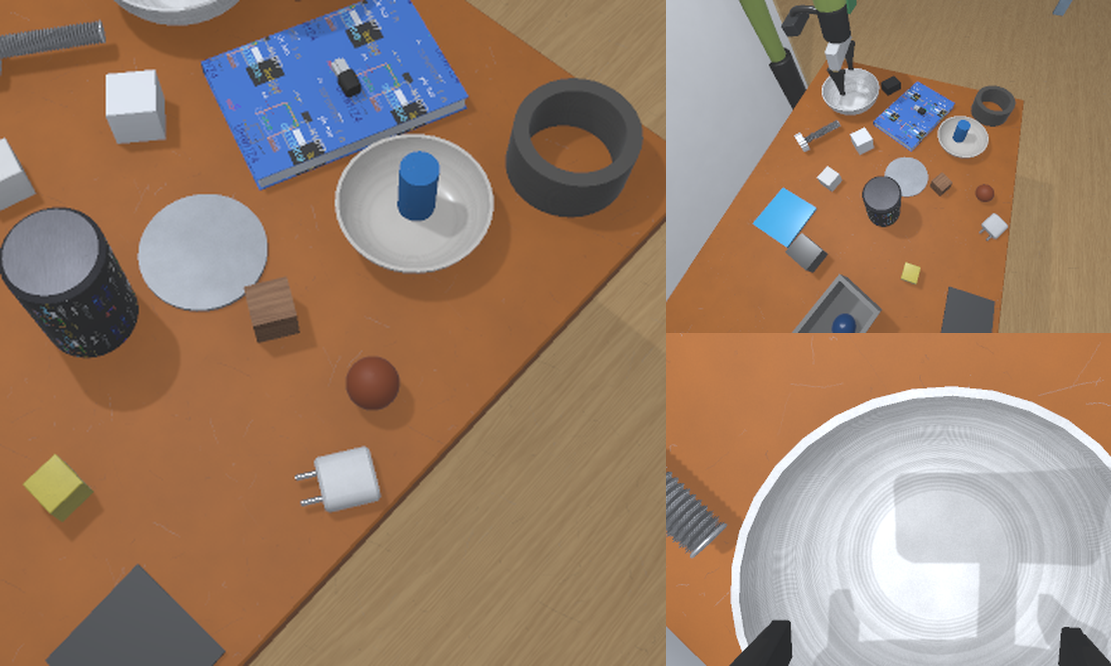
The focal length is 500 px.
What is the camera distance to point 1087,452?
0.169m

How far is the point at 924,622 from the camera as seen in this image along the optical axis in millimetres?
236

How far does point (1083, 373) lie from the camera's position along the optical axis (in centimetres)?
20.9

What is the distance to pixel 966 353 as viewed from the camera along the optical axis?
8.27 inches

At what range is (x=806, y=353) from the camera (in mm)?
214
